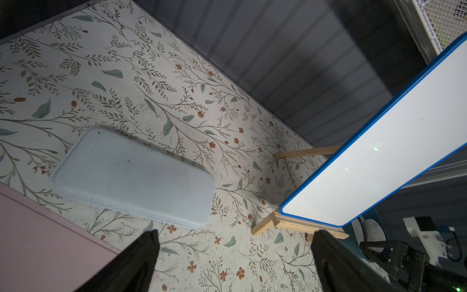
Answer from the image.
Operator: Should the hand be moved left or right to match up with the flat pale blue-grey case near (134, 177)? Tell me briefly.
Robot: Left, that's it.
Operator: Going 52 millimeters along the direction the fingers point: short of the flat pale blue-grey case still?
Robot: Yep
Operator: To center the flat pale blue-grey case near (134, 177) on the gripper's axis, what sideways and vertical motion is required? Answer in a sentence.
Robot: It's 137 millimeters to the left and 51 millimeters down.
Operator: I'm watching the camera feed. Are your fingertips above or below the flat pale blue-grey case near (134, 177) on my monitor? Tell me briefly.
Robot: The fingertips appear below the flat pale blue-grey case near (134, 177) in the photo.
